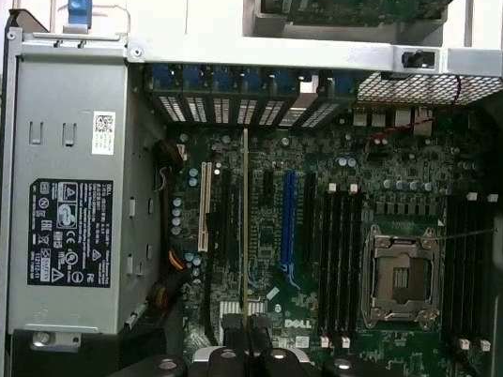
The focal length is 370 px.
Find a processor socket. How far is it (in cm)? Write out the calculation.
Pixel: (400, 286)
Edges: (399, 321), (402, 237)
Size in pixels = √((402 − 399)² + (321 − 237)²) = 84 px
Actual size ≈ 8.2 cm
Distance = focal length × actual size / size in pixels = 370 × 8.2 / 84 = 36.1 cm
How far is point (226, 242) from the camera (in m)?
0.363
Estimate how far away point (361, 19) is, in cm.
35.0
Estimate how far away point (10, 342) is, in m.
0.221
